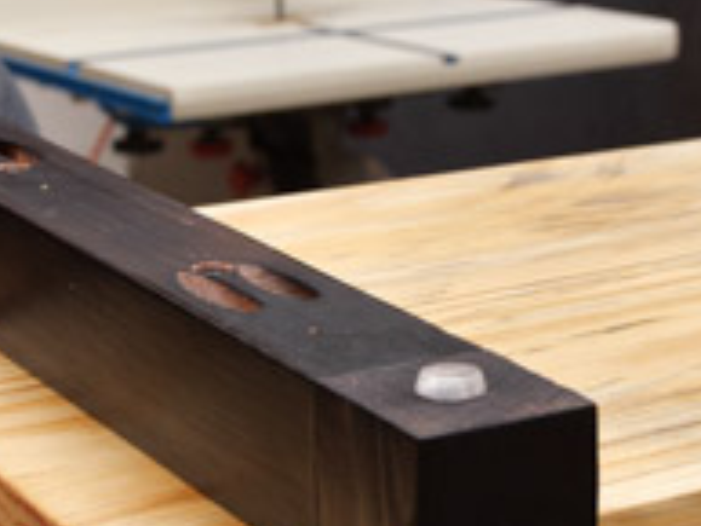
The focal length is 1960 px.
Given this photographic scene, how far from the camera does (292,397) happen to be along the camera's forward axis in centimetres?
46

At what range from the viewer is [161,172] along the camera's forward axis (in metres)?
2.82

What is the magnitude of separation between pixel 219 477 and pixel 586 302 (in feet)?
0.49

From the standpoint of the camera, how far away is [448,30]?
2.72 m

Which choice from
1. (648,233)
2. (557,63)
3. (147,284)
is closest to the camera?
(147,284)

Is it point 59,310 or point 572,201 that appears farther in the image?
point 572,201

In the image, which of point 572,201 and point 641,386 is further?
point 572,201

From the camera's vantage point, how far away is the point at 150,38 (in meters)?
2.70

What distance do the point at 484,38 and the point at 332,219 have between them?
78.0 inches

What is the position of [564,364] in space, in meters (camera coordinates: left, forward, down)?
(-0.06, 0.54, 0.03)

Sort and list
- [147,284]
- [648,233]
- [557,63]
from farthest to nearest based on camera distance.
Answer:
[557,63]
[648,233]
[147,284]

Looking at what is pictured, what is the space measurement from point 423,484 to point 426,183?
344 mm

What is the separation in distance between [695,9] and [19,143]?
316cm

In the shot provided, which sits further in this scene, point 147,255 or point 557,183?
point 557,183

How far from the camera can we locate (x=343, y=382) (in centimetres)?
44

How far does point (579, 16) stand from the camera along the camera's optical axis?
9.25 feet

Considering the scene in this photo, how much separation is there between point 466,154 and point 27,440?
2.83 metres

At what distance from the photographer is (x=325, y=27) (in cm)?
279

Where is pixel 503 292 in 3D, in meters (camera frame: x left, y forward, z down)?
(-0.05, 0.61, 0.01)

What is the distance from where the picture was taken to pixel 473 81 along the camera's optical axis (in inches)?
99.2

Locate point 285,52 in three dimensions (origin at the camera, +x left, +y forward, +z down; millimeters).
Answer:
(85, 2555, -274)

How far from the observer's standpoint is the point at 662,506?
0.45 m
